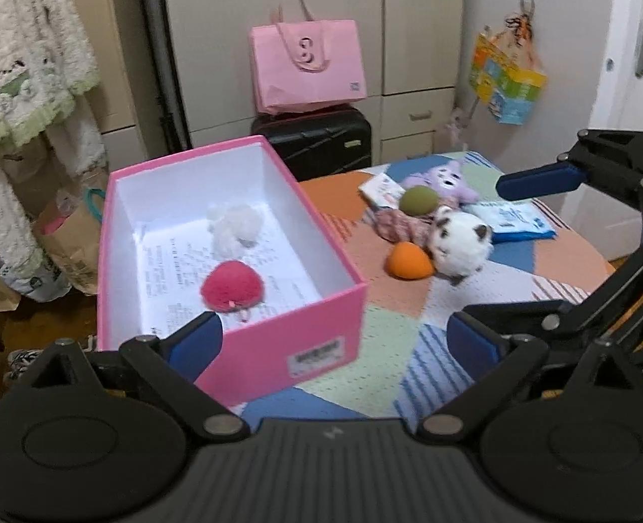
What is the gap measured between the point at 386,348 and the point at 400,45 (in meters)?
1.15

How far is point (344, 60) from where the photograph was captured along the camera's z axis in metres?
0.98

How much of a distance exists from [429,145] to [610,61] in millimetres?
875

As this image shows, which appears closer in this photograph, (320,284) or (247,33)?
(320,284)

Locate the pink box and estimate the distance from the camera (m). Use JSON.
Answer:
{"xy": [322, 320], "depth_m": 0.274}

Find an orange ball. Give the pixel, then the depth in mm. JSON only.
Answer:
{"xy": [409, 260], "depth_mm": 402}

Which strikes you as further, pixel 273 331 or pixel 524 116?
pixel 524 116

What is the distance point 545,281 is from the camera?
1.318ft

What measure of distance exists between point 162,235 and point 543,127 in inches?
42.17

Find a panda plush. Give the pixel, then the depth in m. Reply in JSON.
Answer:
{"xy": [460, 240], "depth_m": 0.378}

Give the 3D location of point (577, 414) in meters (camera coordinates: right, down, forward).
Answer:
(0.047, 0.030, 0.054)

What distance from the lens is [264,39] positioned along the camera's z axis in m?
0.92

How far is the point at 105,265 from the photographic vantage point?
0.30 metres

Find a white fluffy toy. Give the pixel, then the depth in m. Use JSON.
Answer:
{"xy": [234, 227], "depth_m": 0.440}

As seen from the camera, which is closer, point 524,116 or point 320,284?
point 320,284

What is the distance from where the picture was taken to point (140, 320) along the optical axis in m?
0.37

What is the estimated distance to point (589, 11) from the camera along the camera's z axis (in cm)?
61.4

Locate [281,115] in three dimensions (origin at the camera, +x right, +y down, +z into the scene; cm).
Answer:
(-12.3, -43.7, 106.3)

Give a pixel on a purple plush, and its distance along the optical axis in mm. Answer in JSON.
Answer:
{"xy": [441, 180], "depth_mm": 500}

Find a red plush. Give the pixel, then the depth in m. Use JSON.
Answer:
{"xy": [234, 291], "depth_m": 0.371}

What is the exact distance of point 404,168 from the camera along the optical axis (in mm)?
594

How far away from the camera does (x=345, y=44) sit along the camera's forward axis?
3.168 feet

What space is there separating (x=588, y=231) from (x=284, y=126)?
3.567ft
